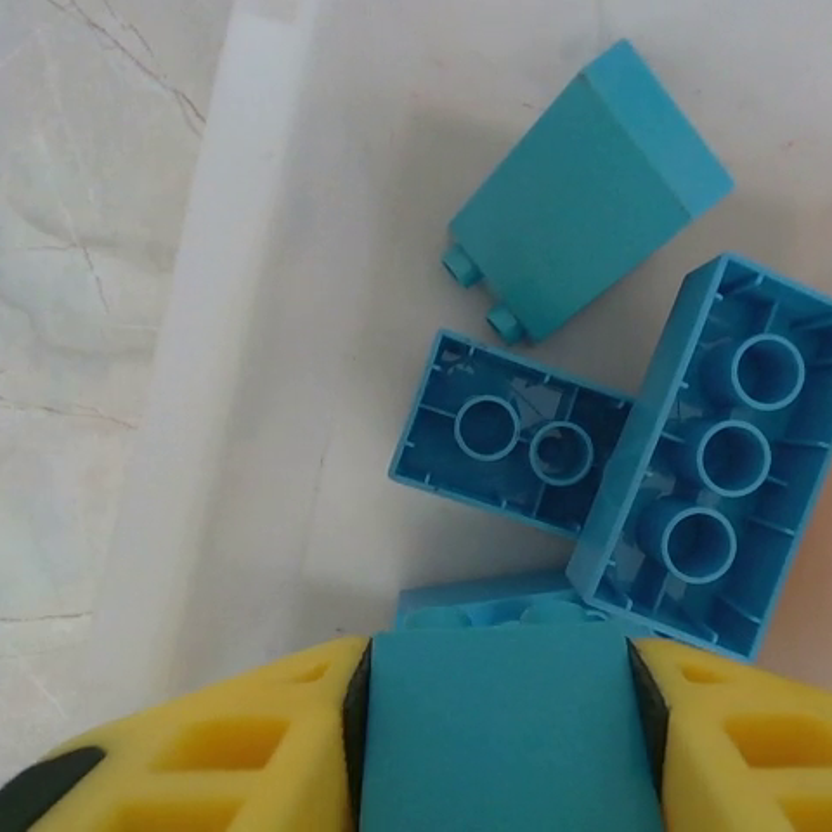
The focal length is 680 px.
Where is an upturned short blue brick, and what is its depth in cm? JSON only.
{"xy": [508, 442], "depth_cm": 13.2}
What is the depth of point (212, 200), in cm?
8.2
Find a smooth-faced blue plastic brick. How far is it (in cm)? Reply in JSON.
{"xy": [500, 730], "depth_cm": 7.5}
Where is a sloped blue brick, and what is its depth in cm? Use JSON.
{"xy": [586, 191], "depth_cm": 12.1}
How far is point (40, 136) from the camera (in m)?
0.153
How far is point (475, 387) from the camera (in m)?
0.140
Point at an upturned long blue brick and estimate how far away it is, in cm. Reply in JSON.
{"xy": [727, 460], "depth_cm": 12.1}
